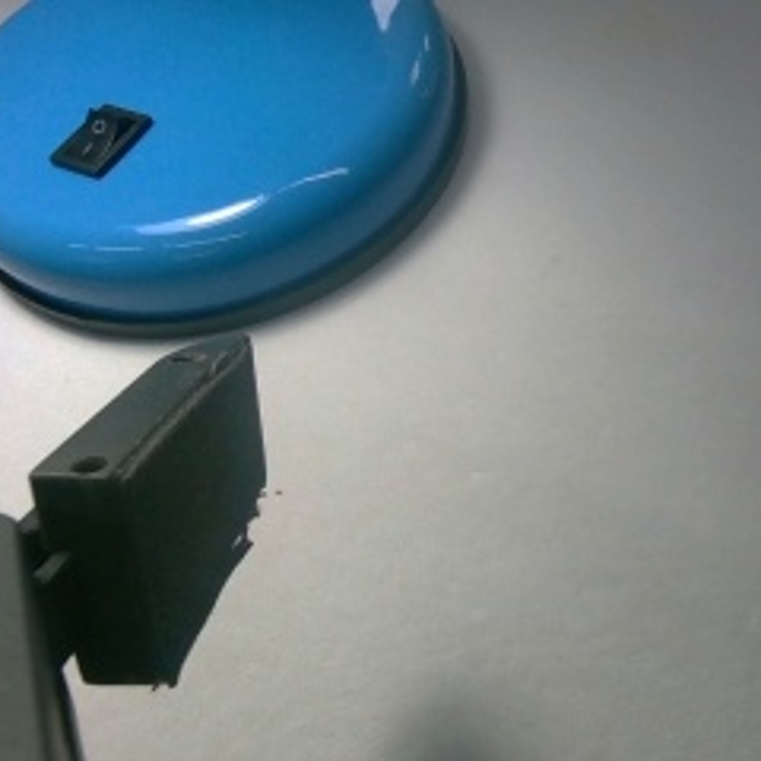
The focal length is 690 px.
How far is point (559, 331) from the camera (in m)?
0.16
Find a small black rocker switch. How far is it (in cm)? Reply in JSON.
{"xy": [99, 137], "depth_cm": 16.4}
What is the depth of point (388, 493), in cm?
14.2
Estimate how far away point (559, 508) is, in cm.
13.7
